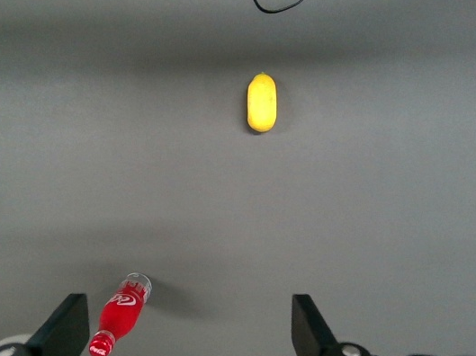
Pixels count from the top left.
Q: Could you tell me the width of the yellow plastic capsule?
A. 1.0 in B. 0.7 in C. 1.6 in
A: C
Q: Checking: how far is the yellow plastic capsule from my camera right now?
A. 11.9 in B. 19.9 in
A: B
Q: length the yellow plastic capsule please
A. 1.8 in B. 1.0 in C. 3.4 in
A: C
